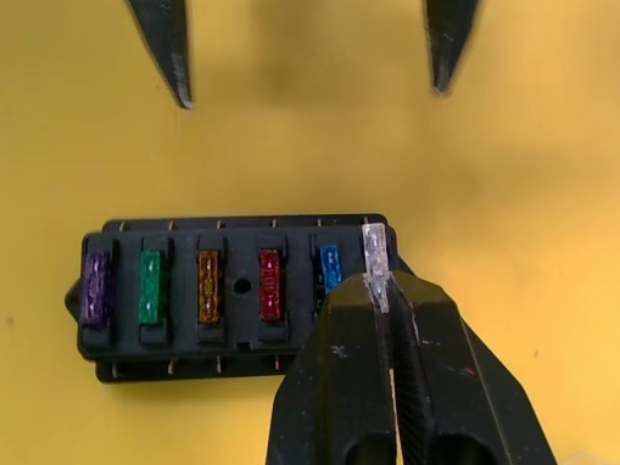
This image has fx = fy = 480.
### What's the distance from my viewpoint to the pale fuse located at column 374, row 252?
I'd estimate 0.105 metres.

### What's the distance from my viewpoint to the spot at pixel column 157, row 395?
I'd estimate 0.144 metres.

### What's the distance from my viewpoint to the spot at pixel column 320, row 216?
I'd estimate 0.153 metres.

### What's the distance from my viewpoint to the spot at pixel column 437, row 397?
I'd estimate 0.062 metres.

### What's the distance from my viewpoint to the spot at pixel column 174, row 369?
I'd estimate 0.141 metres.

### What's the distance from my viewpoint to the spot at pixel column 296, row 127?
I'd estimate 0.164 metres.

